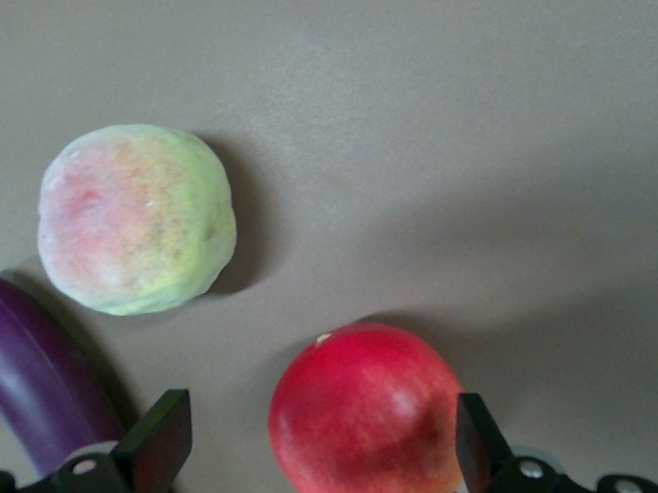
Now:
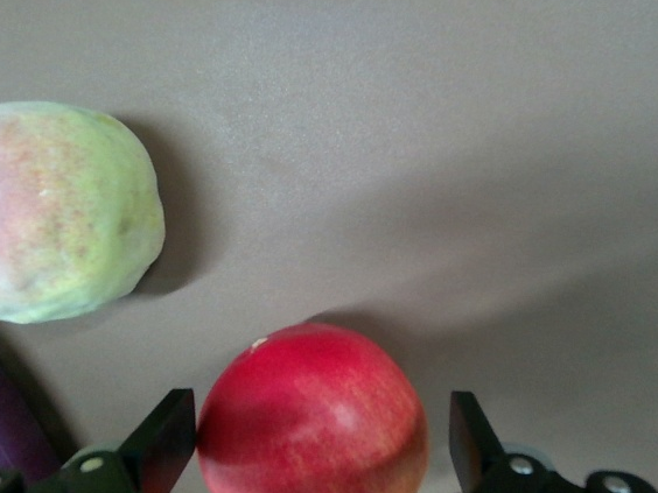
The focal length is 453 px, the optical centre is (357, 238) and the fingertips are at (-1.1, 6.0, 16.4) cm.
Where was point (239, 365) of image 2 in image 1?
[308, 356]
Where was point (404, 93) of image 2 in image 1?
[453, 119]
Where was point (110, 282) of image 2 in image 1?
[196, 281]
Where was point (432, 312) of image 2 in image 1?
[474, 315]
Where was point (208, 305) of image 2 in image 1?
[269, 305]
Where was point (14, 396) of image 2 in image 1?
[95, 383]
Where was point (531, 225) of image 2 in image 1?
[566, 239]
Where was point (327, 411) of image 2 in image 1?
[391, 396]
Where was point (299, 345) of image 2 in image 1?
[362, 340]
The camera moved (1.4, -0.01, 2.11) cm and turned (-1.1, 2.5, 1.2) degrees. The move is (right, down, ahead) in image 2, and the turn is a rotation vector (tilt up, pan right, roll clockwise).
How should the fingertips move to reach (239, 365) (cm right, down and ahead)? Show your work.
Same point in image 1: (308, 356)
Lens distortion: small
With the camera's turn undone = (308, 356) rotated by (1.1, -2.5, -1.2) degrees = (291, 349)
Shift in x = 291 - 239 = 52 px
Pixels from centre = 291 - 357 = -66 px
Depth = (focal length · move right - pixels from centre · move ahead) / shift = (453 · 1.4 - (-66) · 2.11) / 52 = (634.2 - (-139.26)) / 52 = 773.46 / 52 = 14.9 cm
Right of the camera = (x - centre x) · depth / focal length = (239 - 357) · 14.9 / 453 = -3.9 cm
Down from the camera = (y - centre y) · depth / focal length = (365 - 238) · 14.9 / 453 = 4.2 cm
From the fingertips = (right, down, depth) - fingertips = (-3.9, 4.2, 14.9) - (-1.1, 6.0, 16.4) = (-2.8, -1.8, -1.5) cm
Between the fingers? no
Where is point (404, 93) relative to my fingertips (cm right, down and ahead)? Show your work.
Same point in image 1: (453, 119)
Lens distortion: small
With the camera's turn undone = (453, 119) rotated by (1.1, -2.5, -1.2) degrees = (430, 109)
Shift in x = 430 - 404 = 26 px
Pixels from centre = 430 - 357 = 73 px
Depth = (focal length · move right - pixels from centre · move ahead) / shift = (453 · 1.4 - 73 · 2.11) / 26 = (634.2 - 154.03) / 26 = 480.17 / 26 = 18.5 cm
Right of the camera = (x - centre x) · depth / focal length = (404 - 357) · 18.5 / 453 = 1.9 cm
Down from the camera = (y - centre y) · depth / focal length = (93 - 238) · 18.5 / 453 = -5.9 cm
From the fingertips = (right, down, depth) - fingertips = (1.9, -5.9, 18.5) - (-1.1, 6.0, 16.4) = (3.0, -11.9, 2.1) cm
Between the fingers? no
